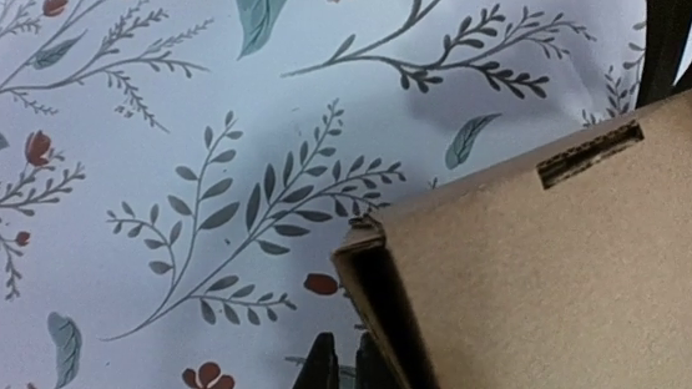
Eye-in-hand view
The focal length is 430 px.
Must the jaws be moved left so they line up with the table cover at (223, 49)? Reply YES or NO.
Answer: YES
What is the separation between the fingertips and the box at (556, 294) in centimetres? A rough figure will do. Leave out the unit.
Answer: 5
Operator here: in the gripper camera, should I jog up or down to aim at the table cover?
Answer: up
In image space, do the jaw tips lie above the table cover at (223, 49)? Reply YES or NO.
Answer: NO
